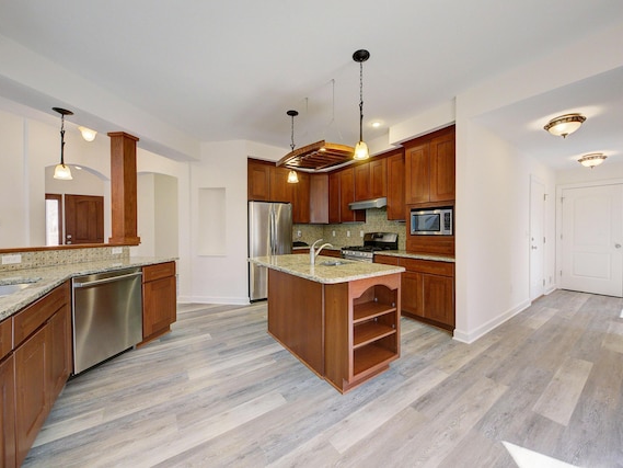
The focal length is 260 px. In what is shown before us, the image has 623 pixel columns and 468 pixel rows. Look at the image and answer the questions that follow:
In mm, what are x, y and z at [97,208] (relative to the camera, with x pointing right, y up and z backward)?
(-4991, 593, -6440)

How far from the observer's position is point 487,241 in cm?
312

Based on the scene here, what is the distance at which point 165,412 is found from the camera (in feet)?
6.21

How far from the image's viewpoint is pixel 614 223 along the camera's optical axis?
4.37 m

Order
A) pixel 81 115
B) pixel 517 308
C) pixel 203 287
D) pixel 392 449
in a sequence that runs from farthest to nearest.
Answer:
pixel 203 287 > pixel 517 308 > pixel 81 115 > pixel 392 449

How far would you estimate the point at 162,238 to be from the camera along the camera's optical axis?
7.17 metres

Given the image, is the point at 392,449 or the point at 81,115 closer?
the point at 392,449

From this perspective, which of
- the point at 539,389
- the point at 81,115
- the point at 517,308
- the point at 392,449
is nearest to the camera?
the point at 392,449

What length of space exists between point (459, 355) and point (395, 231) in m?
2.29

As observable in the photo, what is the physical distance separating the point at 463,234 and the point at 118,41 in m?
3.66

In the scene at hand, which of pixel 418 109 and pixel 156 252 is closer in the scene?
pixel 418 109

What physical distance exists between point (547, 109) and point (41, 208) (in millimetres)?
6995

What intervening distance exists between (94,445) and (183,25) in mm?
2834

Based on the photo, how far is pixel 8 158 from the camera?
404 cm

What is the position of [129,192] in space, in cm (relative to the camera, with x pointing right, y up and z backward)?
(-221, 51, -333)

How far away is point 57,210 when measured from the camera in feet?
20.0

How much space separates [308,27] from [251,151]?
279 centimetres

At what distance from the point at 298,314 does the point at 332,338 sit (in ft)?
1.78

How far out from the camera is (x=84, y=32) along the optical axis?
6.80 feet

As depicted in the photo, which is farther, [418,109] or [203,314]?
[203,314]

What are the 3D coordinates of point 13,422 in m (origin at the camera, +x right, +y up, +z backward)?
(-1.41, -0.89, -1.32)

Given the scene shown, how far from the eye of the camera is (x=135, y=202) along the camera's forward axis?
11.2 ft

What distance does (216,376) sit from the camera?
2327 millimetres
